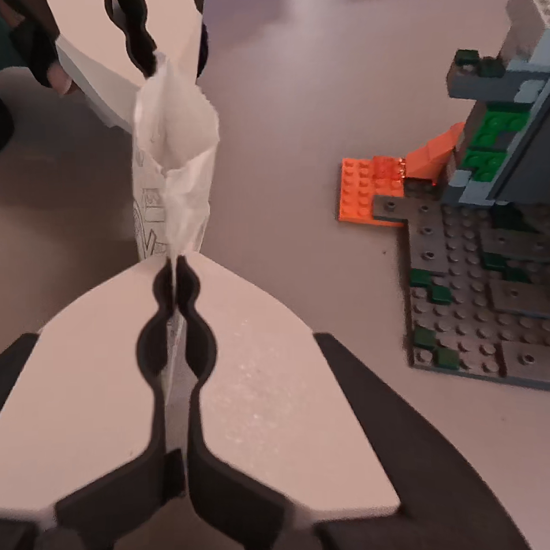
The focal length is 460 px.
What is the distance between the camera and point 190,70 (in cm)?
18.4

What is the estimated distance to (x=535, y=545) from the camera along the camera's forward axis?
169 millimetres

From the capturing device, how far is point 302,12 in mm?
409

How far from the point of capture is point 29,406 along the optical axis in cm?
7.1

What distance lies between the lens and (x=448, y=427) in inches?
7.52

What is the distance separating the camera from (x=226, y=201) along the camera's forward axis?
0.850 ft

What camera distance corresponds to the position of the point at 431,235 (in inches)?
9.66

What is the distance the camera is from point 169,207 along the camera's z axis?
4.55 inches

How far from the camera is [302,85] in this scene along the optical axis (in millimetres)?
339
